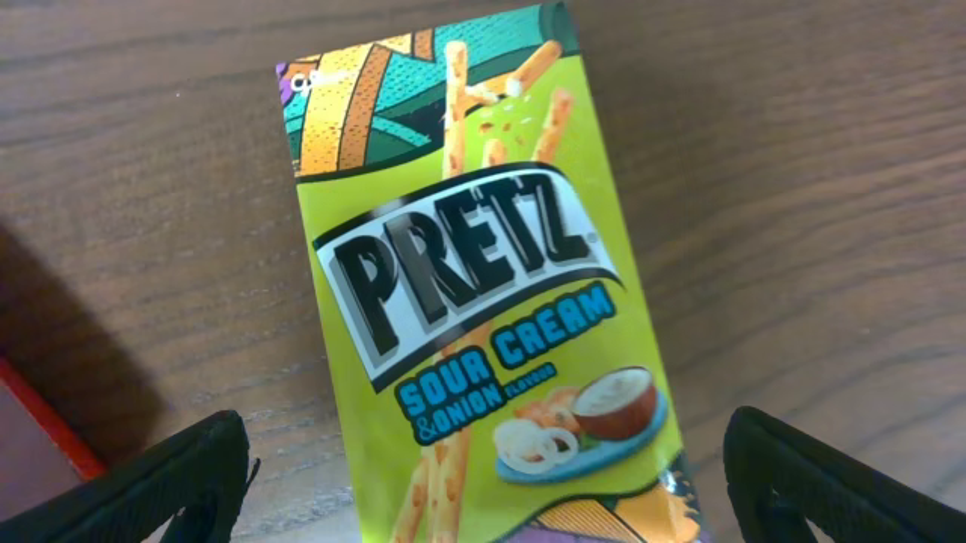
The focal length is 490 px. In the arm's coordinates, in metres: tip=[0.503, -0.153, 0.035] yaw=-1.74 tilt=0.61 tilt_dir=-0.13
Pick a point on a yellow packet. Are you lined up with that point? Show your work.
Yellow packet: pixel (510, 435)
Where the gripper would land if lowered vertically: (479, 439)
Gap right in the image ≈ 0.007 m
Gap up in the image ≈ 0.001 m
Image right, in the arm's axes = (cos(yaw), sin(yaw)) = (cos(-1.74), sin(-1.74)) = (-0.168, -0.986)
Image up, in the arm's axes = (-sin(yaw), cos(yaw)) = (0.986, -0.168)
Move = gap right · image right + gap up · image up = 0.007 · (-0.168, -0.986) + 0.001 · (0.986, -0.168) = (0.000, -0.007) m
New position = tip + move = (0.503, -0.153) + (0.000, -0.007) = (0.503, -0.160) m
Distance to move = √(0.000² + (-0.007)²) = 0.007 m
Lined up (within 0.02 m)? 0.007 < 0.02, so yes
